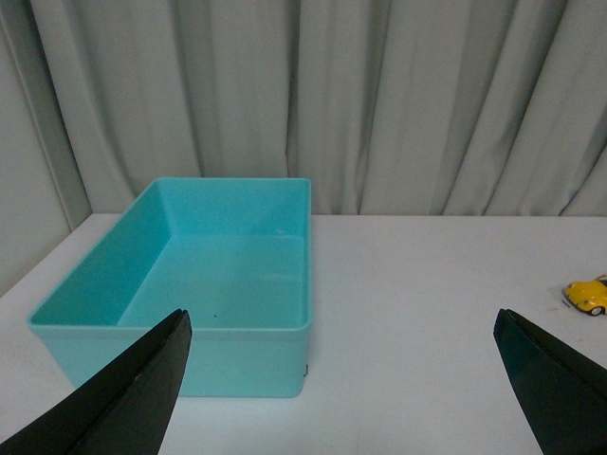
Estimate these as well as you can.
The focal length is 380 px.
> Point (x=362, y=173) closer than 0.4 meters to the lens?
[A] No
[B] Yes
A
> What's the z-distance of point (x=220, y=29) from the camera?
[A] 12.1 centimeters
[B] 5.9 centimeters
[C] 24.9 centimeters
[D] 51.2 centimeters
D
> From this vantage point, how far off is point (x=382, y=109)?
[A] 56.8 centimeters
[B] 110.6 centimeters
A
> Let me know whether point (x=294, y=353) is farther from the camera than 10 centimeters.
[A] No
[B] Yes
B
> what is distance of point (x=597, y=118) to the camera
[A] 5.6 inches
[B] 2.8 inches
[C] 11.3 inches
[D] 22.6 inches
D
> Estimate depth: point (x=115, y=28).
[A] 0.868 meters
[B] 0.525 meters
B
